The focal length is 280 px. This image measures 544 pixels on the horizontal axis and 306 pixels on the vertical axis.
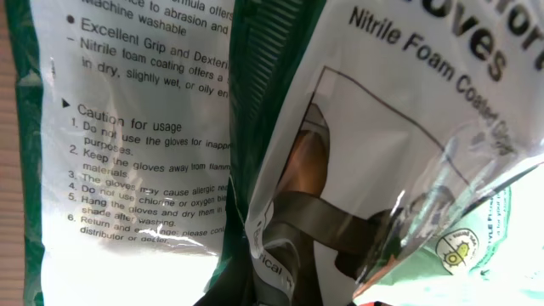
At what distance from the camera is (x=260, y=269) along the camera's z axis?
0.07m
